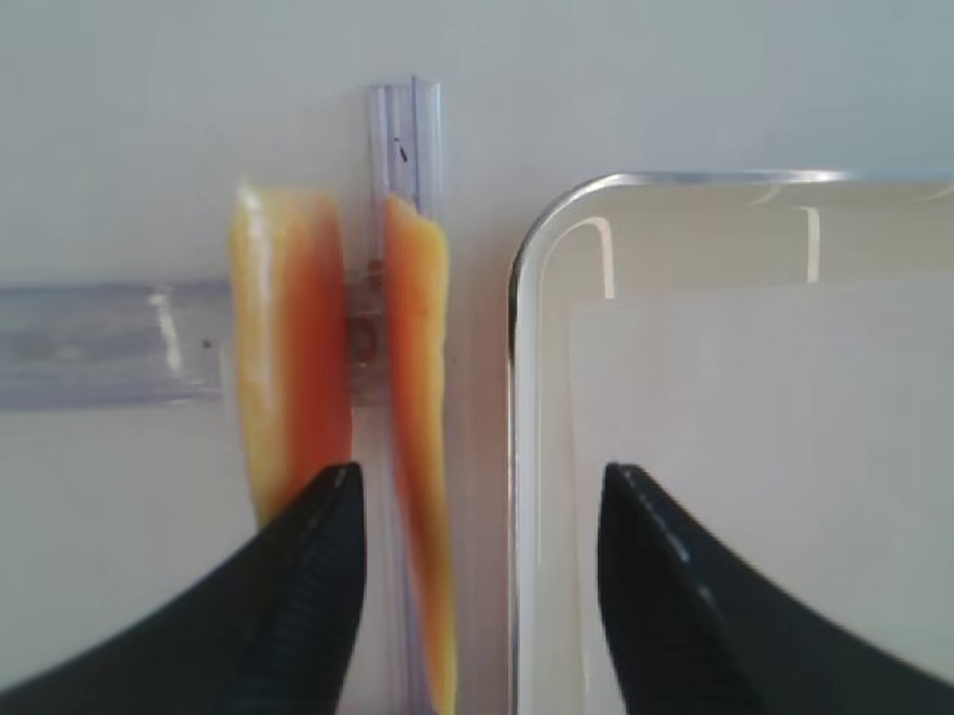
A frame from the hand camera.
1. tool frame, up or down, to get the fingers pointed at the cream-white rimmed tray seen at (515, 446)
down
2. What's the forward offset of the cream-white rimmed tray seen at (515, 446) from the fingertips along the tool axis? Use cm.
8.5
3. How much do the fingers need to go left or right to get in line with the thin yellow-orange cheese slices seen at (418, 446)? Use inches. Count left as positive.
0.4
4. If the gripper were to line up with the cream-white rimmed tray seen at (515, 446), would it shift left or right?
right
